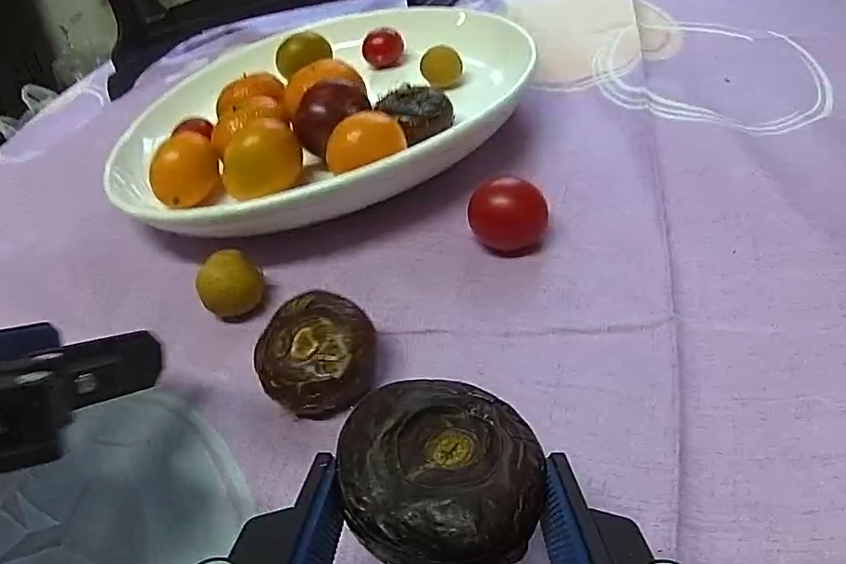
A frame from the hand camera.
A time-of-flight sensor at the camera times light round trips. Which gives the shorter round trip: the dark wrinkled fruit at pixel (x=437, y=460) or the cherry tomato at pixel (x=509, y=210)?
the dark wrinkled fruit
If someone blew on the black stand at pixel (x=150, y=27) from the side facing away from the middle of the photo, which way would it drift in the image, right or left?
right
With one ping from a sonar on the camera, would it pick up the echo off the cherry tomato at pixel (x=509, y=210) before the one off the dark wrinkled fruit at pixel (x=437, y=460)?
no
